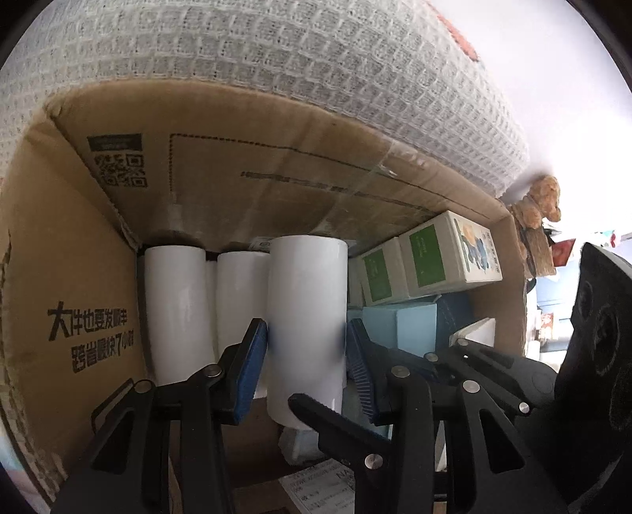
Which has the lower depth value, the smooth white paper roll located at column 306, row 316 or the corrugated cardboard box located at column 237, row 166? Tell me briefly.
Should be the corrugated cardboard box.
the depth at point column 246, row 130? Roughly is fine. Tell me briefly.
Roughly 3 in.
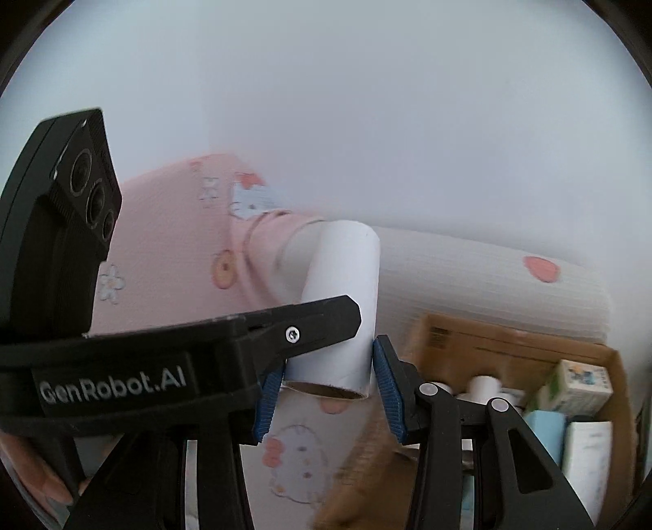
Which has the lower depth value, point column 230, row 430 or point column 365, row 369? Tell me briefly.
Should be point column 230, row 430.
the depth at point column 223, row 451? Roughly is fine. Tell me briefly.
Roughly 2 in.
